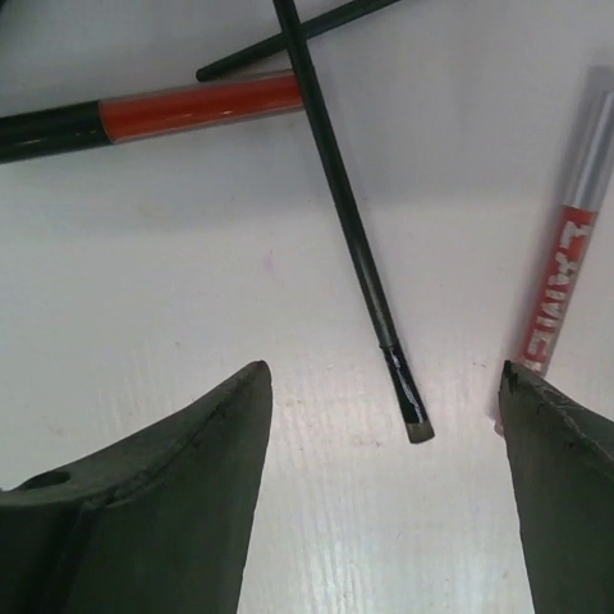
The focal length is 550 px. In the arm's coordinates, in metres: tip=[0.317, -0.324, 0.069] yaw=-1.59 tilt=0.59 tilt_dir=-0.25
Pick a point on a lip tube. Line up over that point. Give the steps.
Lip tube: pixel (91, 124)
Going straight down, the gripper lands at: (363, 311)
Gap right in the image: about -0.080 m
Gap up in the image: about 0.065 m
Image right, in the arm's axes = (cos(yaw), sin(yaw)) = (cos(-1.59), sin(-1.59)) = (-0.019, -1.000)
Image up, in the arm's axes = (-sin(yaw), cos(yaw)) = (1.000, -0.019)
Move = gap right * image right + gap up * image up = -0.080 * (-0.019, -1.000) + 0.065 * (1.000, -0.019) = (0.067, 0.079) m
Target = tip + move = (0.317, -0.324) + (0.067, 0.079) = (0.384, -0.245) m
Distance to move = sqrt(0.067^2 + 0.079^2) = 0.104 m
Already lined up (within 0.02 m)? 0.104 >= 0.02, so no
